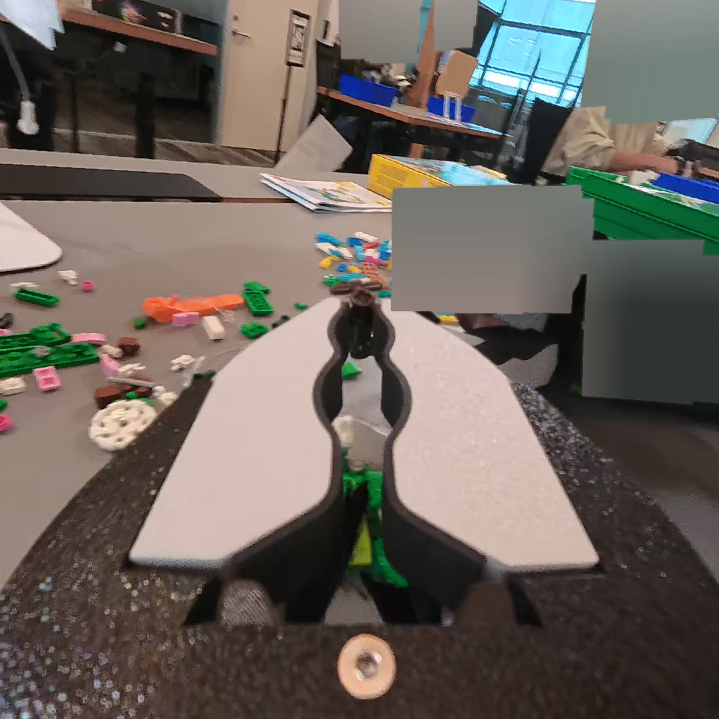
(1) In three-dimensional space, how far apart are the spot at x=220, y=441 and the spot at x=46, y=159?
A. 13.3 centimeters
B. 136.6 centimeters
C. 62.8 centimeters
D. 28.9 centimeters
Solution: C
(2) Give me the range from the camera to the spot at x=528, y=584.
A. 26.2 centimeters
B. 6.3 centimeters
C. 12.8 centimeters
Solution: B
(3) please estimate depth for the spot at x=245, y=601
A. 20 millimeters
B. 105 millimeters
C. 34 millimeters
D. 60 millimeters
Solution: D
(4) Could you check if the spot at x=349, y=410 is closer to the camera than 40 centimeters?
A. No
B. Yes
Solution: B
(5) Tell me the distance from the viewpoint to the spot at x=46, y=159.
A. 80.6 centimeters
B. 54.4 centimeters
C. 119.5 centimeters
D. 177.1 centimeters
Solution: B
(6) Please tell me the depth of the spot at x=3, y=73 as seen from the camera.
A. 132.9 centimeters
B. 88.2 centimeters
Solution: A
